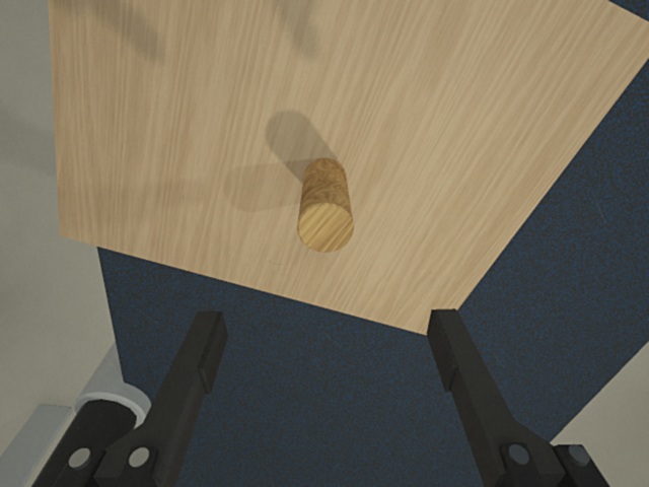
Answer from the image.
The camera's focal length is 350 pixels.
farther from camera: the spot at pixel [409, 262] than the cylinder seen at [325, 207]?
Yes.
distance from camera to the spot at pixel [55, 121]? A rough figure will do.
Somewhere near 276 mm.
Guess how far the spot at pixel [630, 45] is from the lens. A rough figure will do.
249 mm or so.
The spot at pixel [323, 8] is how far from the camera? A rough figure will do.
It's about 237 mm away.
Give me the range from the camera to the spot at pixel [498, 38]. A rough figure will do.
It's roughly 247 mm from the lens.
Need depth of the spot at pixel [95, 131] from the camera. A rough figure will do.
Somewhere near 280 mm.
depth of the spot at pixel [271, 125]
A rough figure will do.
278 mm or so.
